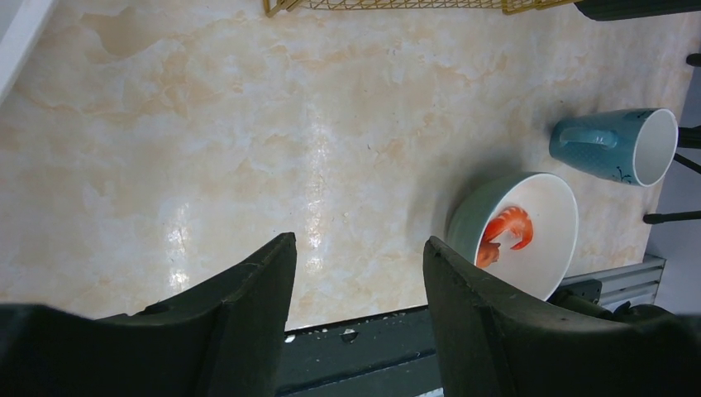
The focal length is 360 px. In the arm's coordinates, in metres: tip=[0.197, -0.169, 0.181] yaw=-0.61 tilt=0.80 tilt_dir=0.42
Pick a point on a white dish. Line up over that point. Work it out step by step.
White dish: pixel (22, 35)
Spot straight below the gripper: (261, 184)
Gap right in the image ≈ -0.117 m
Gap up in the image ≈ 0.087 m
Image right, in the arm's axes = (cos(yaw), sin(yaw)) = (cos(-0.61), sin(-0.61)) = (0.820, -0.573)
Image up, in the arm's axes = (-sin(yaw), cos(yaw)) = (0.573, 0.820)
Move = gap right × image right + gap up × image up = -0.117 × (0.820, -0.573) + 0.087 × (0.573, 0.820) = (-0.046, 0.138) m
Target = tip + move = (0.197, -0.169) + (-0.046, 0.138) = (0.151, -0.031) m
Distance to move = √((-0.046)² + 0.138²) = 0.145 m
Lined up already (within 0.02 m)? 0.145 ≥ 0.02, so no
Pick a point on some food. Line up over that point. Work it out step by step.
Food: pixel (512, 219)
Spot straight below the gripper: (261, 184)
Gap right in the image ≈ 0.280 m
Gap up in the image ≈ -0.059 m
Image right, in the arm's axes = (cos(yaw), sin(yaw)) = (cos(-0.61), sin(-0.61)) = (0.820, -0.573)
Image up, in the arm's axes = (-sin(yaw), cos(yaw)) = (0.573, 0.820)
Move = gap right × image right + gap up × image up = 0.280 × (0.820, -0.573) + (-0.059) × (0.573, 0.820) = (0.196, -0.209) m
Target = tip + move = (0.197, -0.169) + (0.196, -0.209) = (0.393, -0.378) m
Distance to move = √(0.196² + (-0.209)²) = 0.287 m
Lined up already (within 0.02 m)? 0.287 ≥ 0.02, so no
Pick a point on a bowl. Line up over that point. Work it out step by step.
Bowl: pixel (531, 268)
Spot straight below the gripper: (261, 184)
Gap right in the image ≈ 0.298 m
Gap up in the image ≈ -0.116 m
Image right, in the arm's axes = (cos(yaw), sin(yaw)) = (cos(-0.61), sin(-0.61)) = (0.820, -0.573)
Image up, in the arm's axes = (-sin(yaw), cos(yaw)) = (0.573, 0.820)
Move = gap right × image right + gap up × image up = 0.298 × (0.820, -0.573) + (-0.116) × (0.573, 0.820) = (0.178, -0.266) m
Target = tip + move = (0.197, -0.169) + (0.178, -0.266) = (0.375, -0.435) m
Distance to move = √(0.178² + (-0.266)²) = 0.320 m
Lined up already (within 0.02 m)? 0.320 ≥ 0.02, so no
